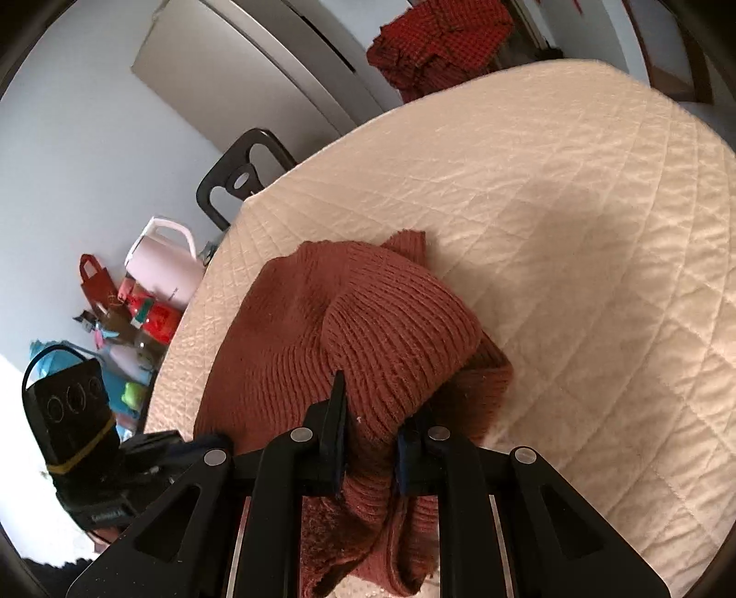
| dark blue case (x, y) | Can't see any dark blue case. |
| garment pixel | (391, 331) |
